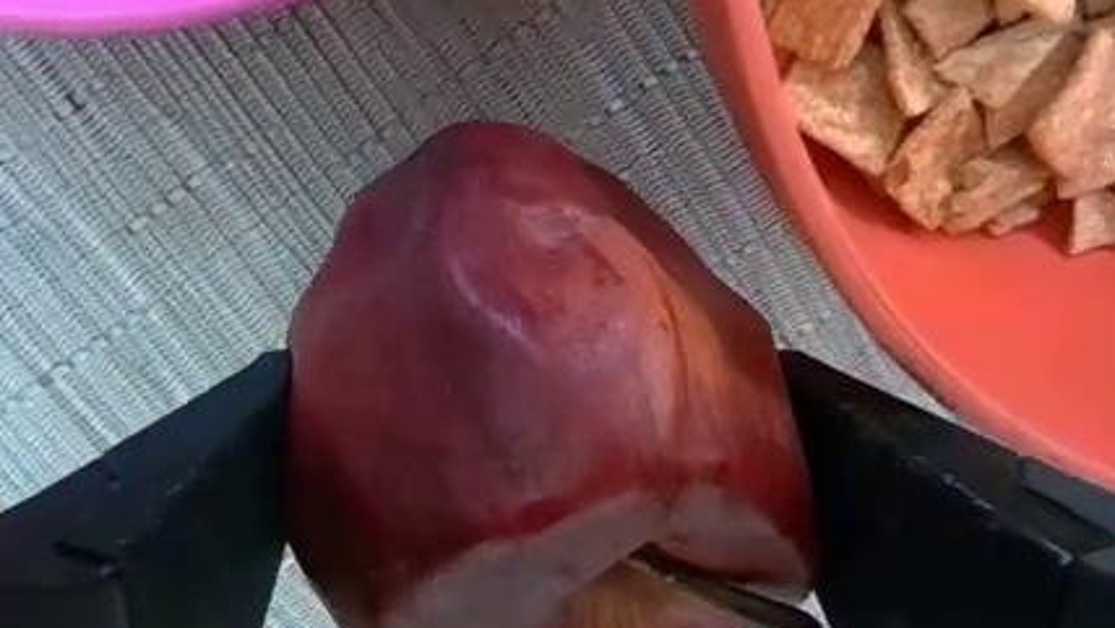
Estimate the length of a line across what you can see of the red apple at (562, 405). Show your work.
Physical span ~ 5.5 cm
Opposite edges: (311, 579), (727, 292)
Apparent span = sqrt((727 - 311)**2 + (579 - 292)**2) = 505 px
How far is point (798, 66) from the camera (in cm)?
12.3
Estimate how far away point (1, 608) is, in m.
0.047
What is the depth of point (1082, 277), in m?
0.129
